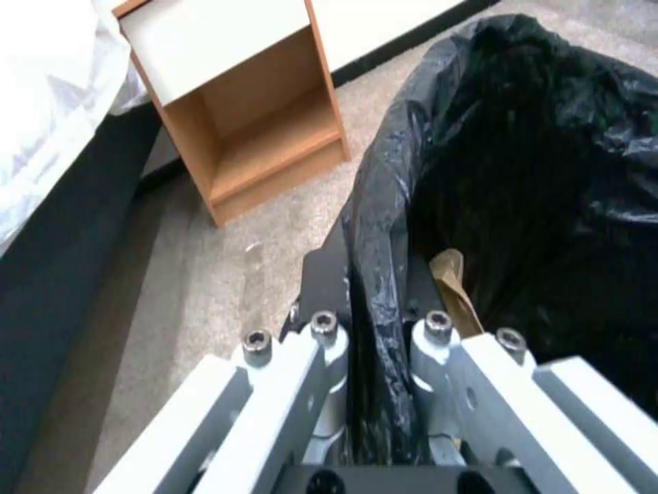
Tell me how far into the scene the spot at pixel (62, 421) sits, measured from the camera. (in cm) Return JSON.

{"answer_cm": 71.1}

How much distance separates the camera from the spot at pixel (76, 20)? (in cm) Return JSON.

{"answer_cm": 49.4}

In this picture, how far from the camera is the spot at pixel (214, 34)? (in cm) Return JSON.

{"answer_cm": 70.8}

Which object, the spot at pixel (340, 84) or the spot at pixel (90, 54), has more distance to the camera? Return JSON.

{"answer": "spot at pixel (340, 84)"}

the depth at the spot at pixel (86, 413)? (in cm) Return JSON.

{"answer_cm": 70.1}

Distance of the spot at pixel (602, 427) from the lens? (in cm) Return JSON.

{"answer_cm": 6.4}

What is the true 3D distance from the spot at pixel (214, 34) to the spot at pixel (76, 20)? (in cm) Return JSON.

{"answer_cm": 26.5}

